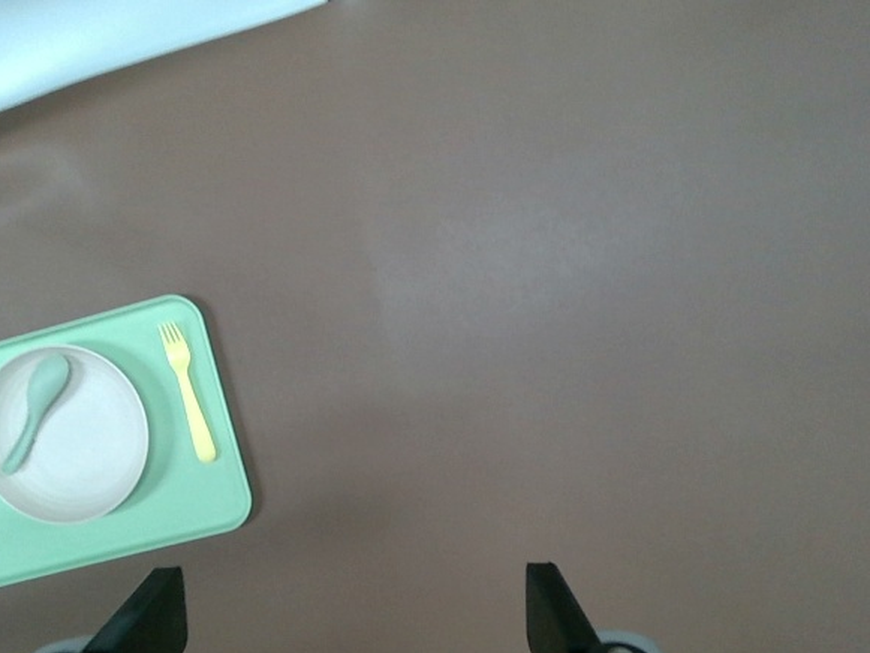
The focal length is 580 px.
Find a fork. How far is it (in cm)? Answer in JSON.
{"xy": [175, 348], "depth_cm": 63.4}
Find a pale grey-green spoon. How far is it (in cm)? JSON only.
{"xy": [50, 378], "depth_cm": 62.5}
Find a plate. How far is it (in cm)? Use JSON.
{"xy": [83, 468], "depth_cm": 64.6}
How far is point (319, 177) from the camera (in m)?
0.621
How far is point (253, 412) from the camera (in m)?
0.641
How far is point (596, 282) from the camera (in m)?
0.611
